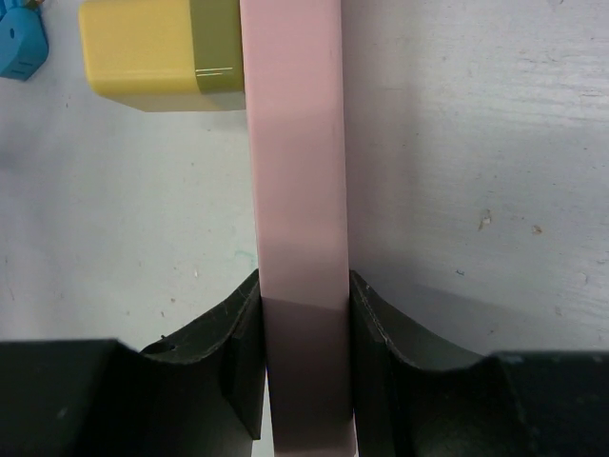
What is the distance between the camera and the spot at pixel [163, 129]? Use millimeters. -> 192
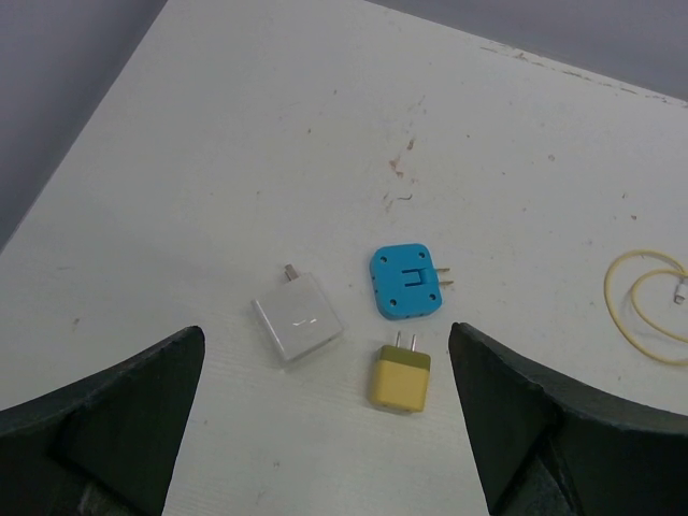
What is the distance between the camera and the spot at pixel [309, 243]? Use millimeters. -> 381
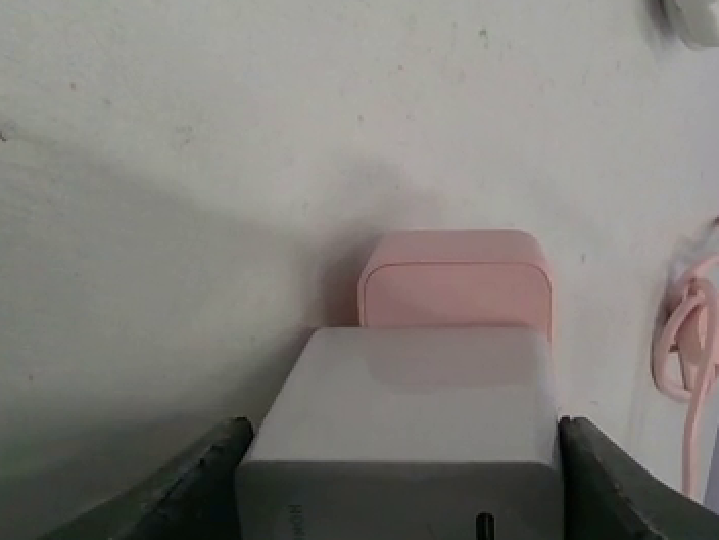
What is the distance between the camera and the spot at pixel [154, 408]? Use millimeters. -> 153
